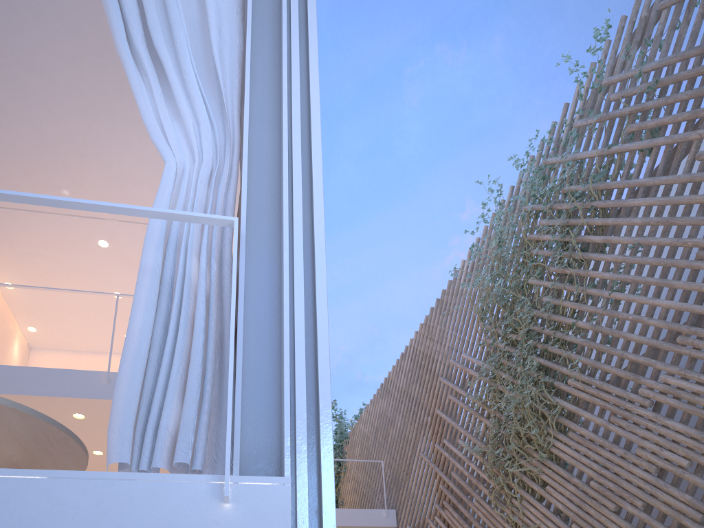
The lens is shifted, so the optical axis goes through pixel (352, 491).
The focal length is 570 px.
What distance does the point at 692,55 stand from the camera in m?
2.29

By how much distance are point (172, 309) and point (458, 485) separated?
3241 millimetres

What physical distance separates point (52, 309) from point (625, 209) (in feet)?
11.8

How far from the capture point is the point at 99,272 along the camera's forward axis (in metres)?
3.63

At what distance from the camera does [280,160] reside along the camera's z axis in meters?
1.21

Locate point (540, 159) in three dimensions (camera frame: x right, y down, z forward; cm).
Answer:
(113, -200, 340)

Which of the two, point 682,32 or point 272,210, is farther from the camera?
point 682,32

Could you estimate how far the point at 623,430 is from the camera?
251 centimetres

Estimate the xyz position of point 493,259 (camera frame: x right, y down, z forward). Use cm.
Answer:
(93, -152, 370)

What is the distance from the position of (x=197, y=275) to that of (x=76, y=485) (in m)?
0.54

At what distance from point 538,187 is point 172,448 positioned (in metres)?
3.15

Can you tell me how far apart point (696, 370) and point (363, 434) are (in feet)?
11.0

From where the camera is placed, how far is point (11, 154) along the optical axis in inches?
112

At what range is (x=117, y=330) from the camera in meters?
4.18

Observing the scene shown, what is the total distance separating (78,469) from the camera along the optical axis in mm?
1597

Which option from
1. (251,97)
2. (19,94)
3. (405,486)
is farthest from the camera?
(405,486)

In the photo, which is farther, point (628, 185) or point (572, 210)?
point (572, 210)

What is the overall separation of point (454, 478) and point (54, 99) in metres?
3.15

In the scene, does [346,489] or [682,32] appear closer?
[682,32]

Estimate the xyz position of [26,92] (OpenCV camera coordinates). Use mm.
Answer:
(-1481, -1815, 2573)

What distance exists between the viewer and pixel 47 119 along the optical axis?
8.83 ft

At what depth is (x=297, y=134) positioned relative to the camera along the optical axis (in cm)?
116

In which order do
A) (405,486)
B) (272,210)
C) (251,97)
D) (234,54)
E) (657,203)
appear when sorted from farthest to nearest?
1. (405,486)
2. (657,203)
3. (234,54)
4. (251,97)
5. (272,210)
